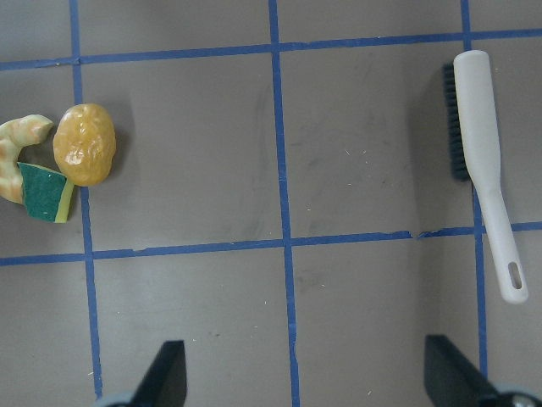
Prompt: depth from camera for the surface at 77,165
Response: 439 millimetres

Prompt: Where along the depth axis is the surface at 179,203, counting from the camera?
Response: 482 millimetres

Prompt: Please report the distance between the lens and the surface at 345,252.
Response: 486 millimetres

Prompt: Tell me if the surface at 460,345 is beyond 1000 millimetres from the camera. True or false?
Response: False

